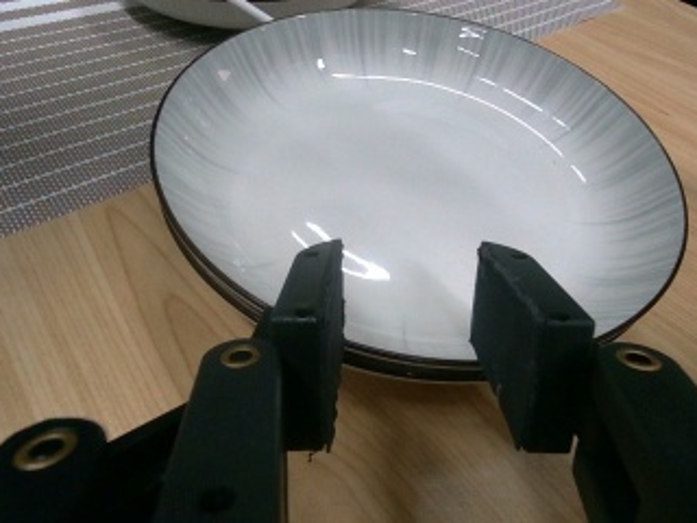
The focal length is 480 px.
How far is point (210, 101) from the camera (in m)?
0.18
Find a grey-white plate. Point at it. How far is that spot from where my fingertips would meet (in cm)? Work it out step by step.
Where the fingertips would meet: pixel (400, 288), depth ≈ 11.2 cm
Grey-white plate: pixel (414, 164), depth ≈ 20.0 cm
Forward = object depth - fingertip depth = 20.0 - 11.2 = 8.8 cm
Right of the fingertips ≈ 1.3 cm
Down from the fingertips ≈ -4.7 cm
Distance = sqrt(forward^2 + right^2 + down^2) = sqrt(8.8^2 + 1.3^2 + (-4.7)^2) = 10.1 cm
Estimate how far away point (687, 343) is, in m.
0.17
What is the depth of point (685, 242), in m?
0.14
